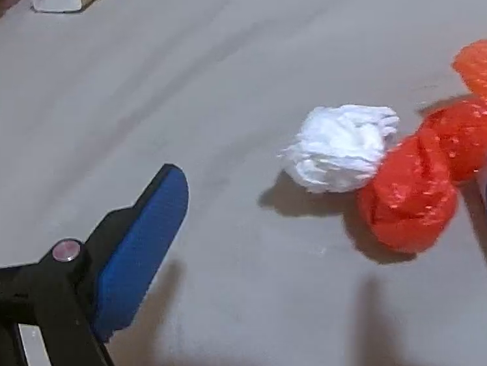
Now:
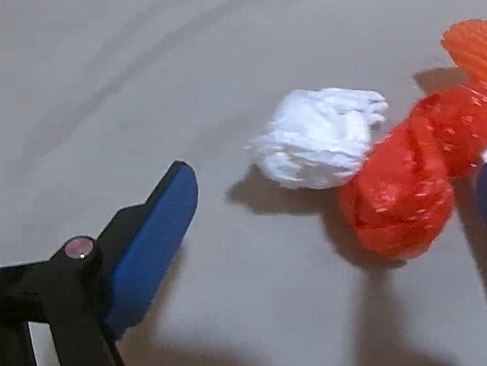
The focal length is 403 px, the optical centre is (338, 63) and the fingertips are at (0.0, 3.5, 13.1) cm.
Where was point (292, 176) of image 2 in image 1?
[319, 180]
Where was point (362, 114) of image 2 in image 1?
[376, 127]
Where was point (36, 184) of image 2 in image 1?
[71, 201]
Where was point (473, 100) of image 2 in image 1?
[474, 113]
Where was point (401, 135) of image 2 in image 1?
[411, 144]
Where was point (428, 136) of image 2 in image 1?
[434, 144]
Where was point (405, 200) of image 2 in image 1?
[414, 197]
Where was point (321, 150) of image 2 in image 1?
[342, 156]
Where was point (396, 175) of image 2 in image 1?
[406, 177]
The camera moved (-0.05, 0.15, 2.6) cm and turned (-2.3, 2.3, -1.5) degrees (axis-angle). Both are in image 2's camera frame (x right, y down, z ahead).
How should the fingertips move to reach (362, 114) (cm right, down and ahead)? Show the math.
In image 1: (376, 127)
Lens distortion: small
With the camera's turn undone = (376, 127) rotated by (2.3, -2.3, 1.5) degrees = (358, 111)
Disparity in x = 358 − 362 = -4 px, too small to triangulate
Estimated depth ≈ 17.4 cm
Right of the camera = (x − centre x) × depth ÷ focal length = (362 − 338) × 17.4 ÷ 403 = 1.0 cm
Down from the camera = (y − centre y) × depth ÷ focal length = (114 − 63) × 17.4 ÷ 403 = 2.2 cm
From the fingertips = (right, down, depth) − fingertips = (1.0, 2.2, 17.4) − (0.0, 3.5, 13.1) = (1.0, -1.3, 4.3) cm
Between the fingers? no
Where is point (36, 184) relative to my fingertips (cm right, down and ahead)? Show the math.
In image 1: (71, 201)
Lens distortion: too large to triangulate
Estimated depth ≈ 16.2 cm
Right of the camera ≈ -16.1 cm
Down from the camera ≈ 6.4 cm
From the fingertips = (right, down, depth) − fingertips = (-16.1, 6.4, 16.2) − (0.0, 3.5, 13.1) = (-16.1, 2.9, 3.1) cm
Between the fingers? no
